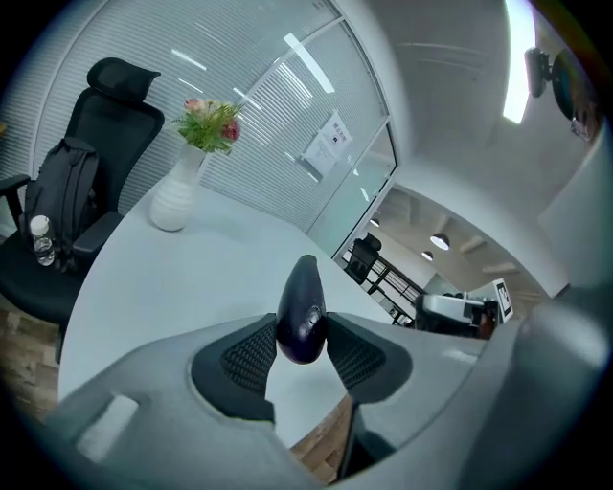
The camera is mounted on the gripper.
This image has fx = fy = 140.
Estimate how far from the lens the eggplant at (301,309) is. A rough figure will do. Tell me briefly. I'd say 10cm.
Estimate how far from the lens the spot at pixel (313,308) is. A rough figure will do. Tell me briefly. I'd say 10cm.
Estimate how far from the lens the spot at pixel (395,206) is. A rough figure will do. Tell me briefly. I'd say 469cm.
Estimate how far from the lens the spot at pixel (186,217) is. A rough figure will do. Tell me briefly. I'd say 30cm.
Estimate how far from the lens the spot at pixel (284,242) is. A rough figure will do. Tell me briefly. I'd say 72cm.
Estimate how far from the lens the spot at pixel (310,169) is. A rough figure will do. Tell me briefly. I'd say 110cm.
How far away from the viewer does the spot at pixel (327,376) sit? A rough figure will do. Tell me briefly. 20cm.
